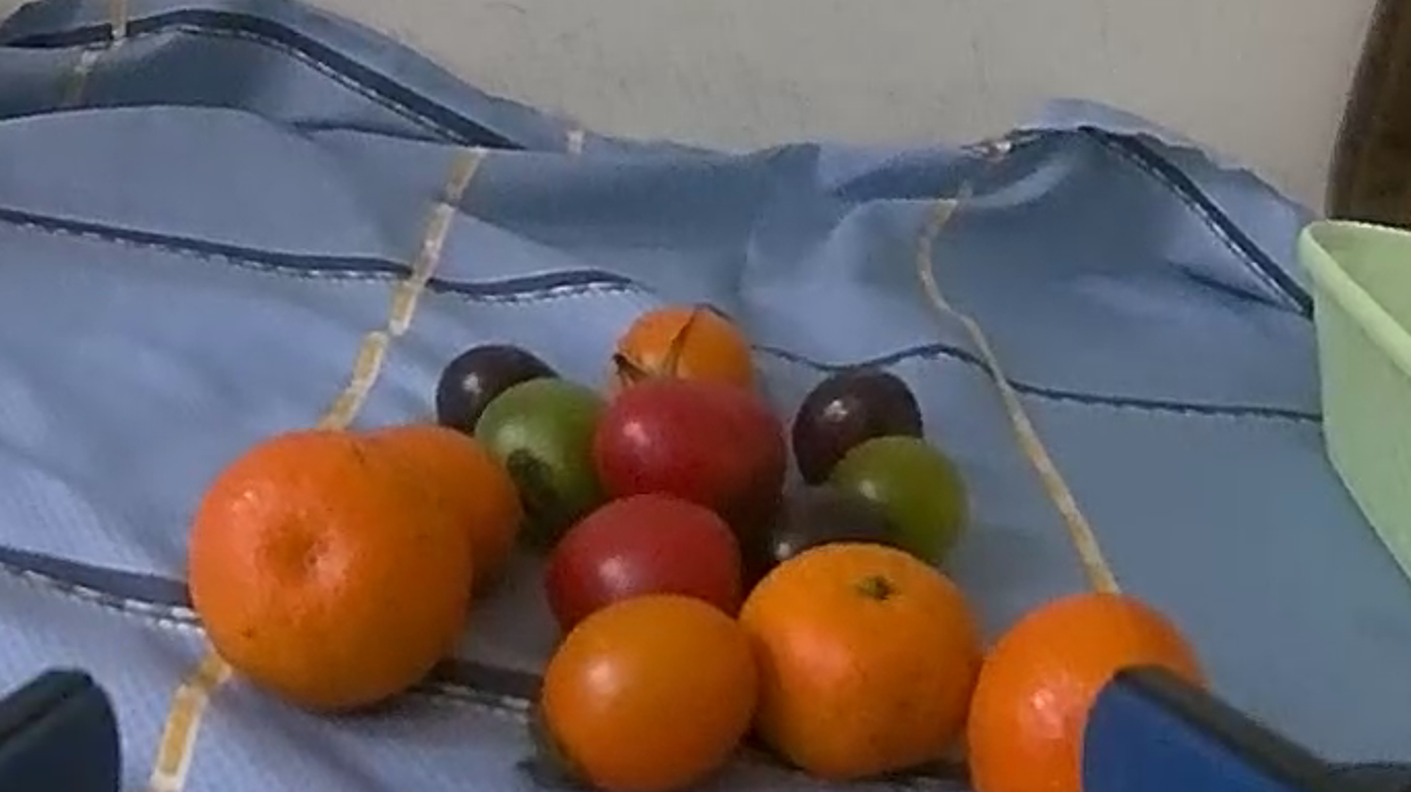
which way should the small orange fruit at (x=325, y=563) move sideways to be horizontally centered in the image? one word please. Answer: Right.
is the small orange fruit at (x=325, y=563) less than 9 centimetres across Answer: Yes.
